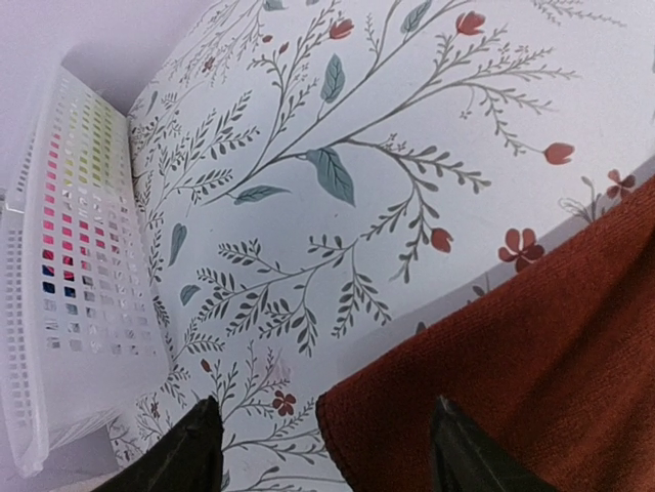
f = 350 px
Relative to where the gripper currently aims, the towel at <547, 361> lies seven centimetres to the right and one centimetre up.
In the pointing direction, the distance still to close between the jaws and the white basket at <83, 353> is five centimetres.
